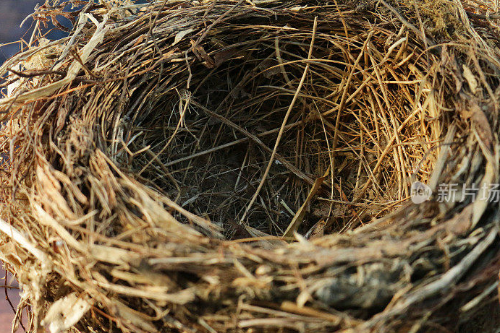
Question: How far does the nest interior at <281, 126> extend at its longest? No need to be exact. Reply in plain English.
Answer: 9 cm or so.

